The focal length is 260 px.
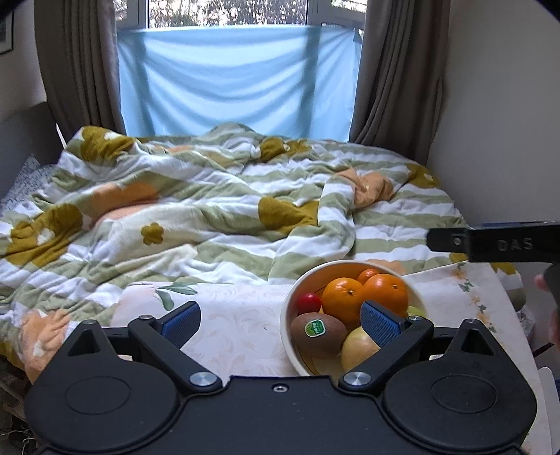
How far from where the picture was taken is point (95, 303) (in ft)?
1.614

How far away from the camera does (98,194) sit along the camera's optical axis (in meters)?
0.667

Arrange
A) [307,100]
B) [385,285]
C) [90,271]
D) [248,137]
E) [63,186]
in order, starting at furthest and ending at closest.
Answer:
[307,100]
[248,137]
[63,186]
[90,271]
[385,285]

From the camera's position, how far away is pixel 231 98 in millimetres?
1213

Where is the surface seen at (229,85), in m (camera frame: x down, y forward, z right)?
(-0.830, 1.163, -0.268)

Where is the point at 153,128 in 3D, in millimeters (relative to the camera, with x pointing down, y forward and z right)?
(-660, 1260, -722)

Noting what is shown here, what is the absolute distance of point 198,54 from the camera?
3.354 feet

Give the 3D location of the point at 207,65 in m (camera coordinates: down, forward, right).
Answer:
(-0.915, 1.074, -0.375)

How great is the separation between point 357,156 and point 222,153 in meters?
0.582

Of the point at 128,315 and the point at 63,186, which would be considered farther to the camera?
the point at 63,186

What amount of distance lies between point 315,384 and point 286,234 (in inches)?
24.46

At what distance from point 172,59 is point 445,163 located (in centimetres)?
148.4

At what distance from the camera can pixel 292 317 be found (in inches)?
11.64

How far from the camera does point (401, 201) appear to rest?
84.5 cm

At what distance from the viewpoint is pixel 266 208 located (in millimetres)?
698

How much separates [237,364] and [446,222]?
81.5 centimetres

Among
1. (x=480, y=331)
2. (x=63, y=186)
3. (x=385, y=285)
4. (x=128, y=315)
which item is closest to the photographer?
(x=480, y=331)

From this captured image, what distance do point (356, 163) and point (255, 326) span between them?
908 millimetres

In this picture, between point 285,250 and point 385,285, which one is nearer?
point 385,285

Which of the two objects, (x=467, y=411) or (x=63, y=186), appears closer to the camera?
(x=467, y=411)

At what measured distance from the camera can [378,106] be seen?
3.661ft

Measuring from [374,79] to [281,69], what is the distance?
476mm

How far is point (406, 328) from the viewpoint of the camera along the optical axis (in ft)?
0.310
